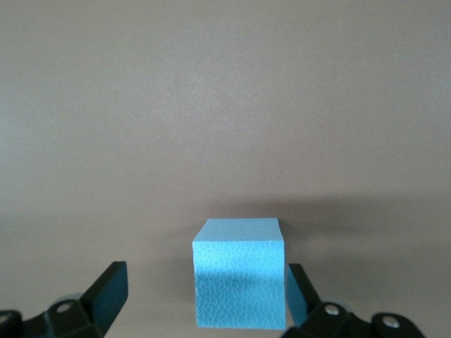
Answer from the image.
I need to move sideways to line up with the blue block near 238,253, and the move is 0.7 inches right.
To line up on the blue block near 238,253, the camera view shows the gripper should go up.
